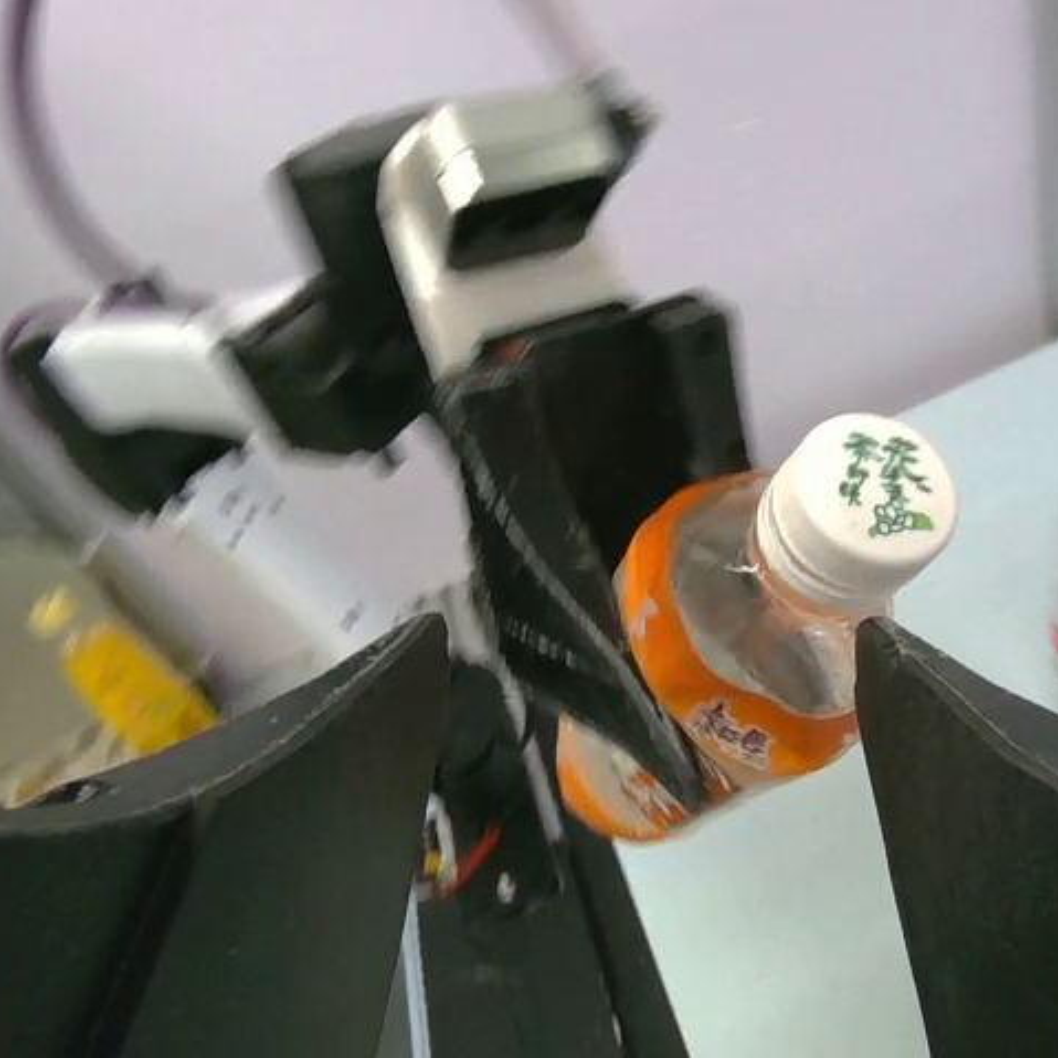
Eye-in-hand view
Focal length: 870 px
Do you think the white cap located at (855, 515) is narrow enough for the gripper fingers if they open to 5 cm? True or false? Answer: true
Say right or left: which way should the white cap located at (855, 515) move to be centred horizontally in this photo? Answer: left
